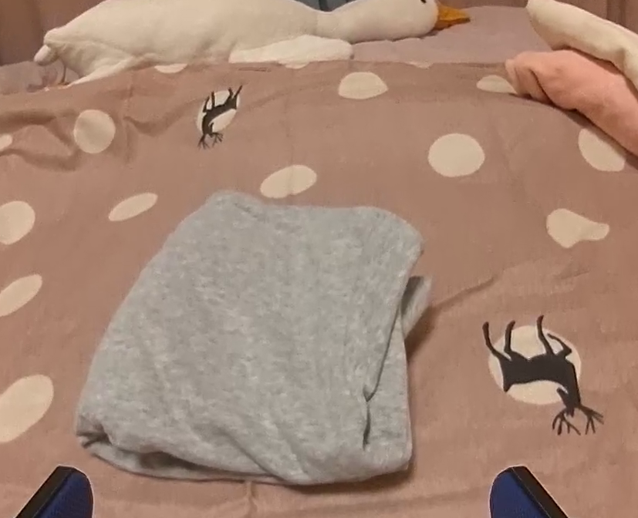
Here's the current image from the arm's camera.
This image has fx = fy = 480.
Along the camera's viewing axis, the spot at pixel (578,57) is 50 cm out.
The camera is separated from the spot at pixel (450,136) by 56 cm.
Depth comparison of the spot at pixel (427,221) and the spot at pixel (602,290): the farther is the spot at pixel (427,221).
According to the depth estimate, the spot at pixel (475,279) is 37 cm from the camera.
